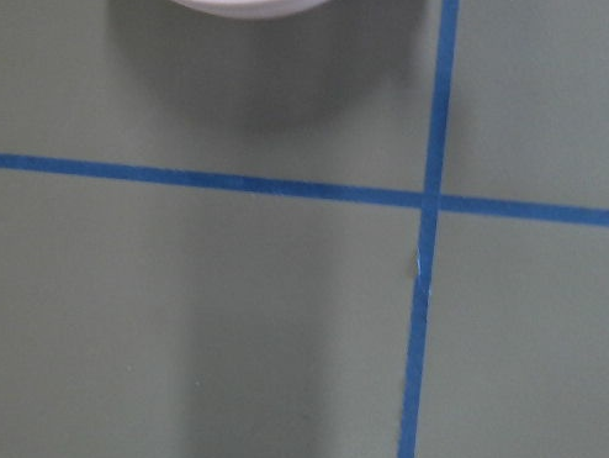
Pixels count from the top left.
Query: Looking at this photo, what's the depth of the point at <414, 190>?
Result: ~349 mm
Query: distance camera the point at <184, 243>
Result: ~363 mm
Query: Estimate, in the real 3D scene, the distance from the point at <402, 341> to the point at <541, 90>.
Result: ~171 mm
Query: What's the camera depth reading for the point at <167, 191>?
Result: ~364 mm
